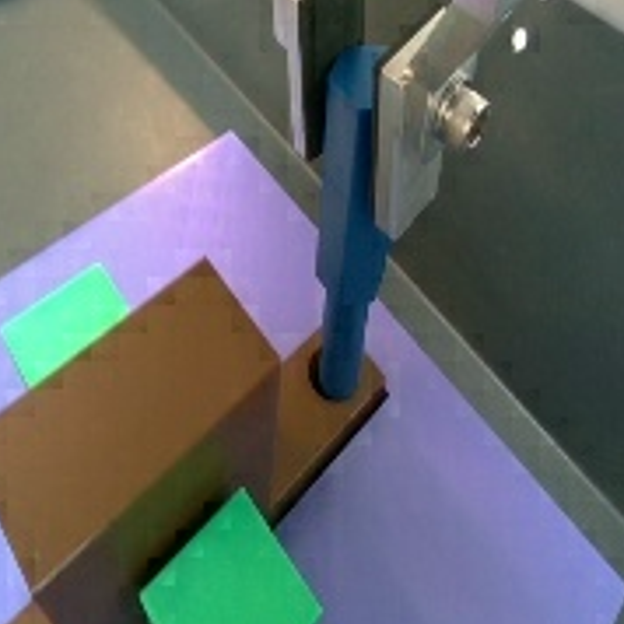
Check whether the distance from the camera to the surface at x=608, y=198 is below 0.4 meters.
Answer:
yes
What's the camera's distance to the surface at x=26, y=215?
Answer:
0.306 meters
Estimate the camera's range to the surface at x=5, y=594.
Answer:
0.173 meters
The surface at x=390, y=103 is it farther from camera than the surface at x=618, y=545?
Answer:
no
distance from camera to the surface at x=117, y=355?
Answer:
0.125 meters
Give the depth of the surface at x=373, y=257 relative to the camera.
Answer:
0.168 meters
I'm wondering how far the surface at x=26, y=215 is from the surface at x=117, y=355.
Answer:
0.219 meters
